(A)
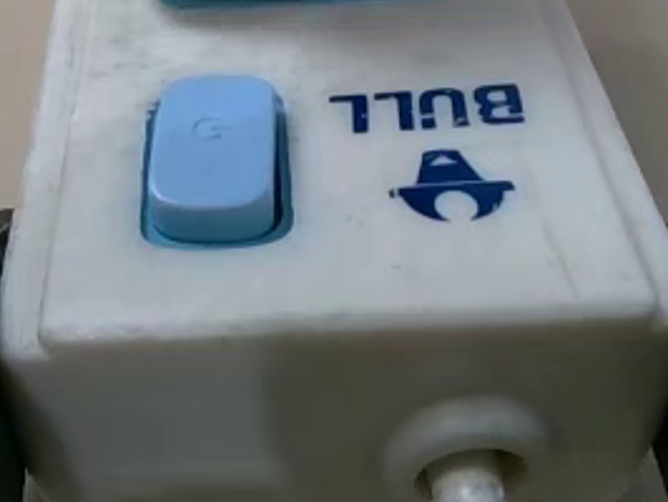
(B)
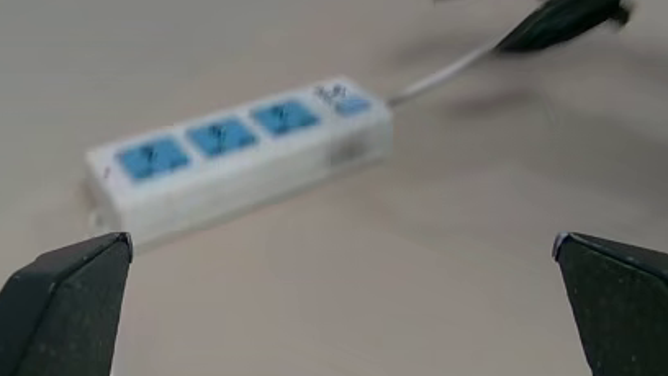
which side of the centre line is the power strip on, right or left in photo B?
left
